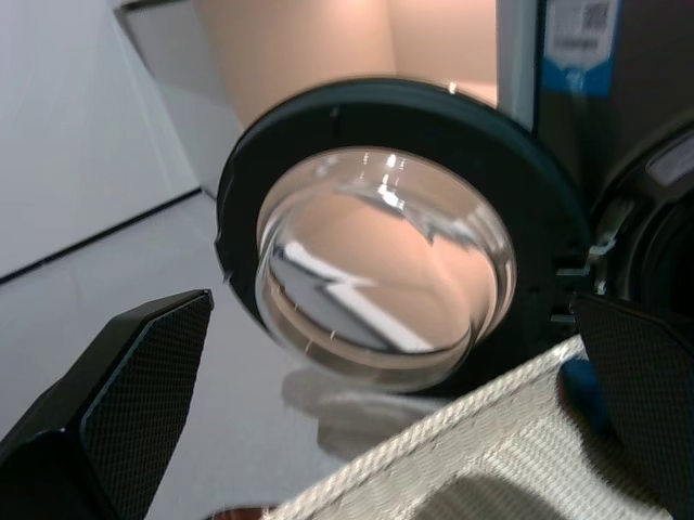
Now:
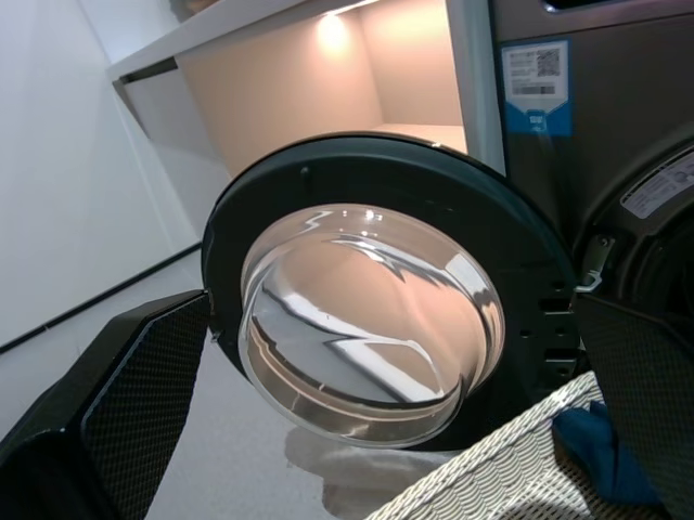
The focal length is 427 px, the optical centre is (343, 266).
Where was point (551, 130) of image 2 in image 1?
[587, 88]
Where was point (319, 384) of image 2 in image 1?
[330, 330]
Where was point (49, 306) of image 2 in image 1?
[46, 241]
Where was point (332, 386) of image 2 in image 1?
[343, 333]
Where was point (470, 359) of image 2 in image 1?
[479, 310]
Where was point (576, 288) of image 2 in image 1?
[589, 249]
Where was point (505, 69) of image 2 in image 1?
[548, 23]
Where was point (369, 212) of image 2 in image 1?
[393, 158]
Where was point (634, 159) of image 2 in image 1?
[667, 123]
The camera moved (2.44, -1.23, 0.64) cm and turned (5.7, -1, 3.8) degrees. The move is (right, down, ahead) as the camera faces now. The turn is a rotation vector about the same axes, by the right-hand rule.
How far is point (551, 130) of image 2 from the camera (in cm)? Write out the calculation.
In image 1: (587, 88)
Lens distortion: small
Without the rotation = (587, 88) rotated by (-5.7, 1, -3.8) degrees = (577, 119)
Parallax in x = 577 - 551 = 26 px
Pixels from centre = 577 - 343 = 234 px
Depth = (focal length · move right - pixels from centre · move ahead) / parallax = (427 · 2.44 - 234 · 0.64) / 26 = (1041.88 - 149.76) / 26 = 892.12 / 26 = 34.3 cm
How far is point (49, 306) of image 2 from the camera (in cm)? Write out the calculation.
In image 1: (46, 241)
Lens distortion: small
Without the rotation = (46, 241) rotated by (-5.7, 1, -3.8) degrees = (57, 303)
Parallax in x = 57 - 49 = 8 px, too small to triangulate
Estimated depth ≈ 155.1 cm
